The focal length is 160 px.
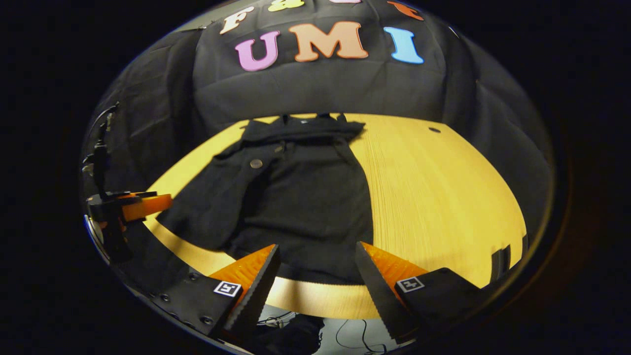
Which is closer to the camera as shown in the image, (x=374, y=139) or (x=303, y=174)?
(x=303, y=174)

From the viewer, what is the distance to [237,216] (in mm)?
201

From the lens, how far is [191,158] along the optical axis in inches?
17.67

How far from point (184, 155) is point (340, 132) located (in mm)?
1007

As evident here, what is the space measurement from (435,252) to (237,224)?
27.0cm

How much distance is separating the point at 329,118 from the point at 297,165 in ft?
0.994

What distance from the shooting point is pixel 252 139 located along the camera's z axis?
16.61 inches

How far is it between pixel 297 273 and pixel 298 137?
34.2cm

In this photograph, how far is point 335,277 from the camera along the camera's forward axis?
0.514ft

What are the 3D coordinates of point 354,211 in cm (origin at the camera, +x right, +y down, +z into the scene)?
(6.1, 2.9, 22.3)

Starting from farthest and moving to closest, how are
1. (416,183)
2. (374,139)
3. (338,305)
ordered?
1. (374,139)
2. (416,183)
3. (338,305)

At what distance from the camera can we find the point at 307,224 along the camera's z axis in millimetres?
208

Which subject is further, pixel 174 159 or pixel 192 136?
pixel 192 136

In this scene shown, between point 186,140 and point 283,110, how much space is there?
2.386 feet

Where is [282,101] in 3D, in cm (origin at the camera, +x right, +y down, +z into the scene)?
(-14.8, -52.7, 70.4)

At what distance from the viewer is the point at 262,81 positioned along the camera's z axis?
633 millimetres

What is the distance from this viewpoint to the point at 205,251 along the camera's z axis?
18.8cm

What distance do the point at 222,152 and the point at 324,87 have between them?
573mm

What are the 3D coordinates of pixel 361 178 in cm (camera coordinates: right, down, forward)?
(8.6, -2.9, 27.0)

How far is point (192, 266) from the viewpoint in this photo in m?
0.167

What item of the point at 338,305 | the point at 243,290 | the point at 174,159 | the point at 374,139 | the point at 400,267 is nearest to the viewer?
the point at 243,290

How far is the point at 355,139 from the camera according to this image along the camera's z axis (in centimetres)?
40.9

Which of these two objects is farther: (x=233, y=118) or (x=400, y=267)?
(x=233, y=118)
